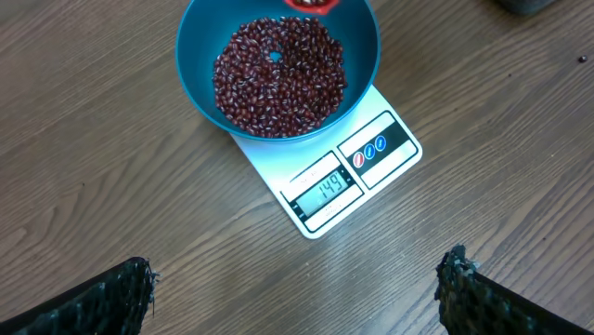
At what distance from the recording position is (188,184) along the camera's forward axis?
32.8cm

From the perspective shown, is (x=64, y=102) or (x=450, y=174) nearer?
(x=450, y=174)

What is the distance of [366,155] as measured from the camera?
1.013ft

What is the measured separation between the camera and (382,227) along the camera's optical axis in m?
0.313

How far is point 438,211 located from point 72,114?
1.400 feet

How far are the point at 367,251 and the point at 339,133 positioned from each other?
0.407 ft

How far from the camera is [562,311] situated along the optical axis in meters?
0.292

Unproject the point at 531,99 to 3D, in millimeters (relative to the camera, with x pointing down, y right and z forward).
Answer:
(-78, 263, 335)

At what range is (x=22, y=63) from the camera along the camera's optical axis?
366 millimetres

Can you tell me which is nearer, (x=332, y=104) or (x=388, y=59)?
(x=332, y=104)

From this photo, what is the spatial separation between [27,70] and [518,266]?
0.598 m

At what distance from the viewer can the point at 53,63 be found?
36.5cm

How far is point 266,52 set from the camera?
300 mm

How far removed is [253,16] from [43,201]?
0.304m

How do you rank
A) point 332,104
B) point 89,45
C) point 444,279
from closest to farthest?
point 444,279 → point 332,104 → point 89,45

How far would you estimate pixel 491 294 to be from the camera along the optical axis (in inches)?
2.82

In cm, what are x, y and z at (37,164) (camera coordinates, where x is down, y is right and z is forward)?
(-0.5, -29.6, 33.8)
